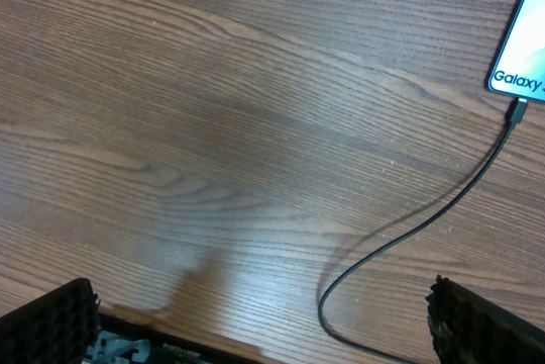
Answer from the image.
How far ahead along the tool axis is the phone from the TCP (mm)? Digits only. -> 241
Teleop check: in the wrist view, should I jog up or down to line up with the phone, and how far (mm)? -> 37 up
left or right for the phone -> right
